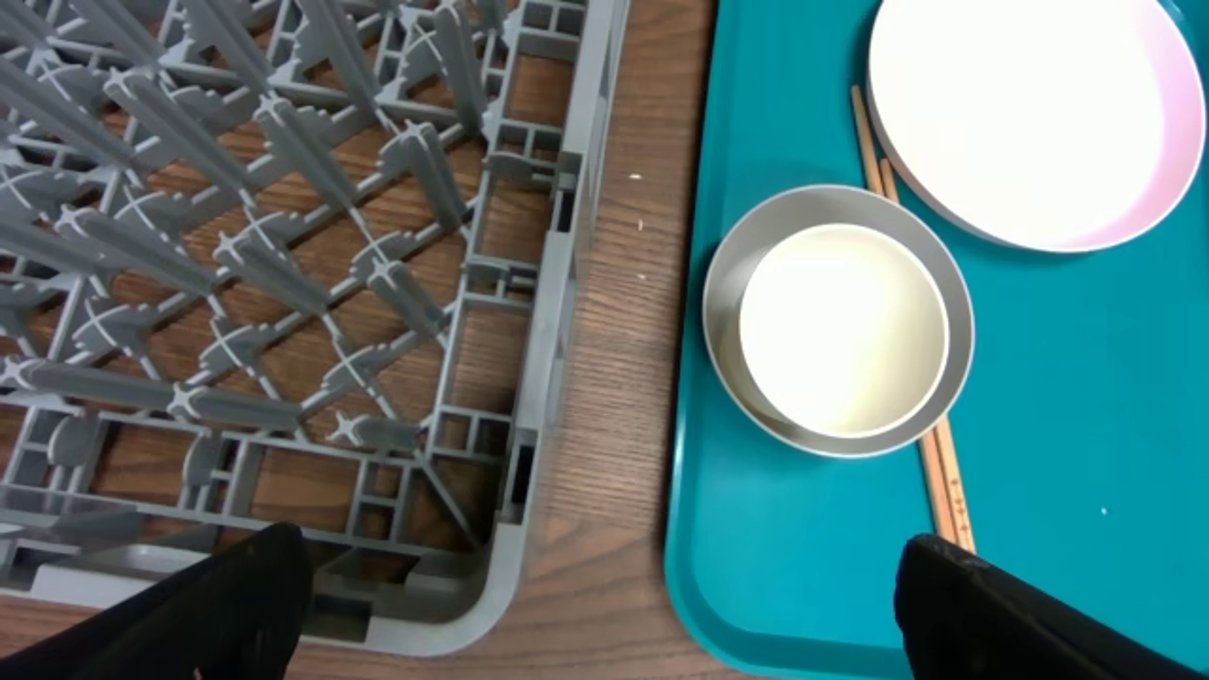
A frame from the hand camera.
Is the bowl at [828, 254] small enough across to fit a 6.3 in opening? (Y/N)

Y.

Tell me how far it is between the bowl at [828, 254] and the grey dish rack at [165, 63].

It comes to 12.4 in.

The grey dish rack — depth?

11.4 in or so.

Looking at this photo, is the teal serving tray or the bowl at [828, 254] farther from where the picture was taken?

The farther one is the teal serving tray.

